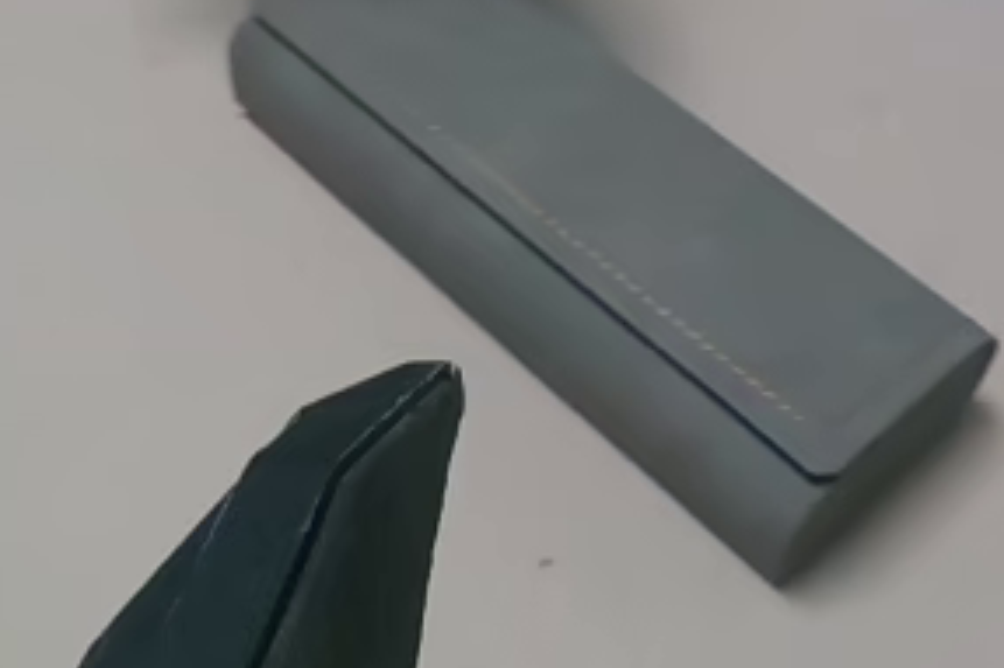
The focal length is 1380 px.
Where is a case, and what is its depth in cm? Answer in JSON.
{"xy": [617, 250], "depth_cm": 23.9}
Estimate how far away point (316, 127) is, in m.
0.267
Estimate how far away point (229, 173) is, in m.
0.270
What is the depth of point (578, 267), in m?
0.238
